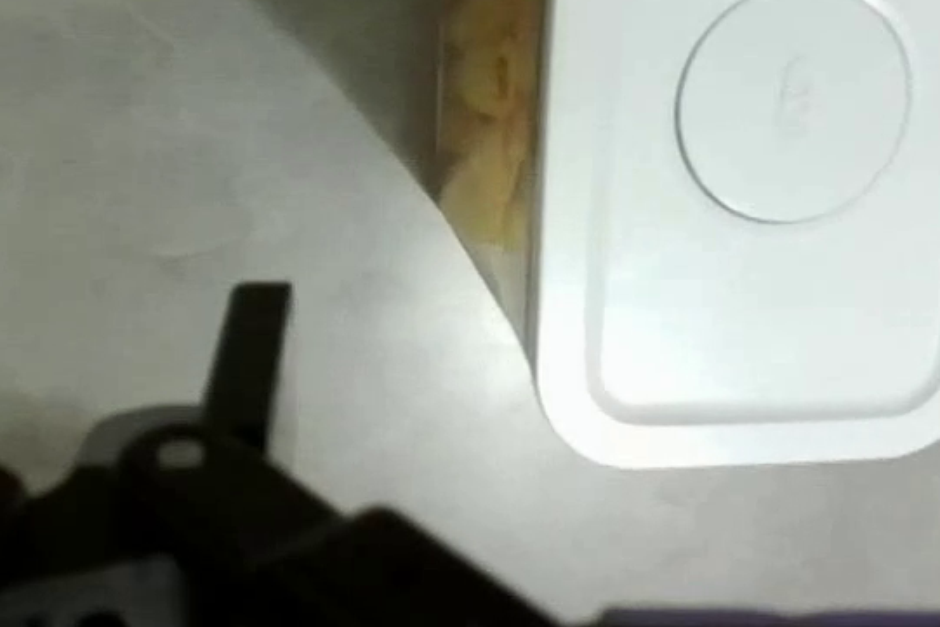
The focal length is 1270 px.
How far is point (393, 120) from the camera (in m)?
0.416
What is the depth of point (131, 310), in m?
0.420
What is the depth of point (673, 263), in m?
0.264
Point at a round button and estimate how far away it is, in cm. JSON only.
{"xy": [800, 75], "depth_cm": 25.9}
